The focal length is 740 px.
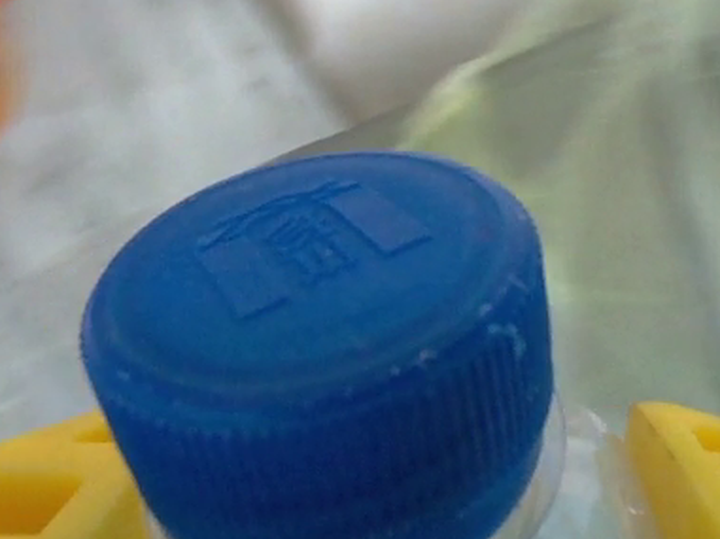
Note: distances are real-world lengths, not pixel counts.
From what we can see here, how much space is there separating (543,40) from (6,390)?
29.9 cm

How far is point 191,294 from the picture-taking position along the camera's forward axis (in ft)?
0.228

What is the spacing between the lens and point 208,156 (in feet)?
1.525

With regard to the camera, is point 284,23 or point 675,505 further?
point 284,23

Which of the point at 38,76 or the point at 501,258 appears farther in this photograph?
the point at 38,76

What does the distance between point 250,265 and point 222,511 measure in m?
0.022

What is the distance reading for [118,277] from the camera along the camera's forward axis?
0.245ft

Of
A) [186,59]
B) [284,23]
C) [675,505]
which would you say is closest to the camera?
[675,505]

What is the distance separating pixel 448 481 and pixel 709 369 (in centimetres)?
23.9

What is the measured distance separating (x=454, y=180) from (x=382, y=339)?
0.078 ft

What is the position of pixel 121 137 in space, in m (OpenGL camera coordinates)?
(-0.132, 0.074, -0.414)

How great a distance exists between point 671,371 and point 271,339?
0.828 feet

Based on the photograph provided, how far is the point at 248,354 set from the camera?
0.063 metres

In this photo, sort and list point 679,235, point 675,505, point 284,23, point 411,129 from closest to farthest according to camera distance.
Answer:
point 675,505, point 679,235, point 411,129, point 284,23

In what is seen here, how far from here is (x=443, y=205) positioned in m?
0.074

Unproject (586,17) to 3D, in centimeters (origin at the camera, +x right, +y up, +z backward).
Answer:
(10.8, 11.9, -33.7)

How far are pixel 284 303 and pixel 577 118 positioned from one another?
0.250 m

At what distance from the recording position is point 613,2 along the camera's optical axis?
0.320 metres

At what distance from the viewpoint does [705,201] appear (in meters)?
0.261

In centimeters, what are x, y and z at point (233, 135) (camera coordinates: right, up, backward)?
(-8.3, 8.8, -48.6)

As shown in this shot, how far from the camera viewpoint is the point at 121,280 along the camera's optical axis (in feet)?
0.242

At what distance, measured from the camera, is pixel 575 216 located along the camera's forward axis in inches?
11.18

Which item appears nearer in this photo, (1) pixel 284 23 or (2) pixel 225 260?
(2) pixel 225 260
